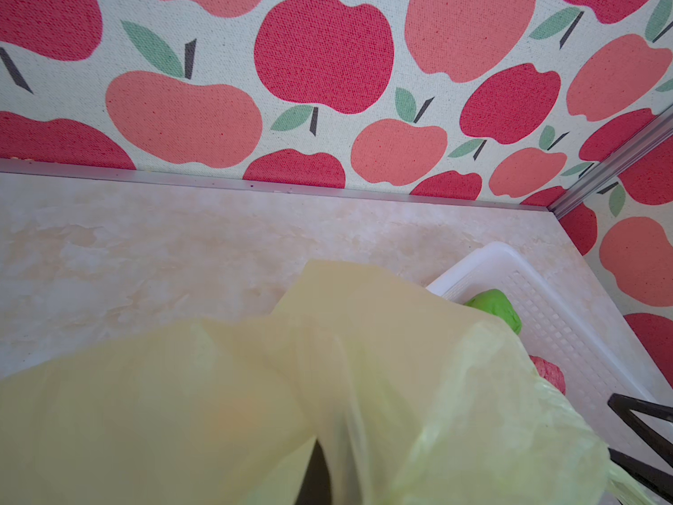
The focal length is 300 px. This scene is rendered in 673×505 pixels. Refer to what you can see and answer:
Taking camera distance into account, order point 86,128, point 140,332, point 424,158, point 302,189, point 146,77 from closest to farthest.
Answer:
point 140,332, point 146,77, point 86,128, point 302,189, point 424,158

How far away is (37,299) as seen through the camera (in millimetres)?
313

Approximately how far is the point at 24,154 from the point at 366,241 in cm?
48.1

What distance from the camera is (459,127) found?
522 mm

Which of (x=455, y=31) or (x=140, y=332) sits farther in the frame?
(x=455, y=31)

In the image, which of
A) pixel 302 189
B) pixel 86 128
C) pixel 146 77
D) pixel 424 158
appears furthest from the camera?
pixel 424 158

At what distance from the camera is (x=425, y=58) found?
41.3cm

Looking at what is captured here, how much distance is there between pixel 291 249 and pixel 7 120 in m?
0.365

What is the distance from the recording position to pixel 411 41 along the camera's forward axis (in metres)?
0.391

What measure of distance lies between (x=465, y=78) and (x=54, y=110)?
0.552m

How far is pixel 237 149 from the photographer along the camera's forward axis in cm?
45.9

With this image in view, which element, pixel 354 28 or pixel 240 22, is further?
pixel 354 28

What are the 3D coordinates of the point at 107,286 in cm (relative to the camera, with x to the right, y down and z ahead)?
(-25.5, 3.6, 34.0)

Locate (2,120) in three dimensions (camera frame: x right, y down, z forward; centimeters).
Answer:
(-39.8, -14.7, 36.0)

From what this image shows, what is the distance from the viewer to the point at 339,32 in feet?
1.193

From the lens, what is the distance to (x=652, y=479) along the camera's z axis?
0.215 m

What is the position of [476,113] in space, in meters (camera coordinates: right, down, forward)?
(0.240, -0.223, 0.507)

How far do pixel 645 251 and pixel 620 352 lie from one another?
23.5cm

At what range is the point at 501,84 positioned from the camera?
0.473m

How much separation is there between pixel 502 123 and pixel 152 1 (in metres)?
0.543

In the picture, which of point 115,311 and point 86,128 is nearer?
point 115,311

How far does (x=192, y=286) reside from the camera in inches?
14.57

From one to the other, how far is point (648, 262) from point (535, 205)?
0.246 meters
